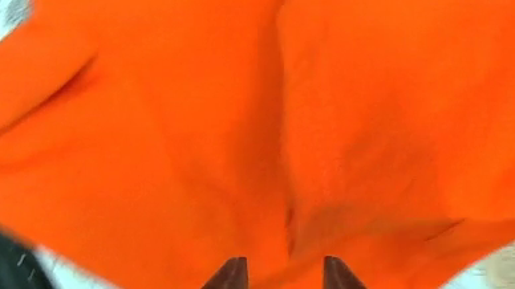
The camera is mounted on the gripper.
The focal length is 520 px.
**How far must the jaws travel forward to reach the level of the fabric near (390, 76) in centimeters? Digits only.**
11.2

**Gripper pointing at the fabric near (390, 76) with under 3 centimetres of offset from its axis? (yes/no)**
No.

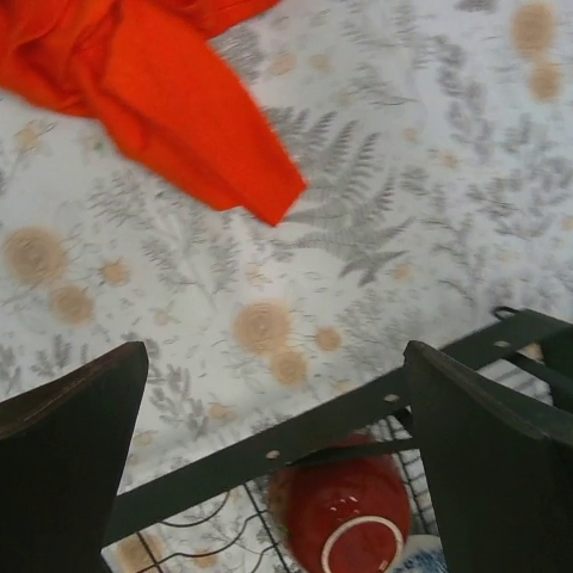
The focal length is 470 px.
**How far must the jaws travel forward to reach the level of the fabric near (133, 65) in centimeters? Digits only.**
20.1

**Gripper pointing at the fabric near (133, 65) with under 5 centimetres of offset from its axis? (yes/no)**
No.

